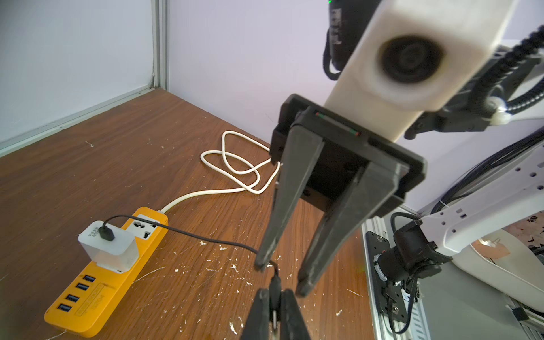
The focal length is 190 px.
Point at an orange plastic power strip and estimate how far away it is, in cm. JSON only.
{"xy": [80, 312], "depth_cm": 21.2}
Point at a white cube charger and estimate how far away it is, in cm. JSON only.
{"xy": [116, 254], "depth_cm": 21.8}
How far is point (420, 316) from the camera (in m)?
0.422
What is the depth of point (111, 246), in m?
0.221
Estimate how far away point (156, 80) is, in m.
0.587
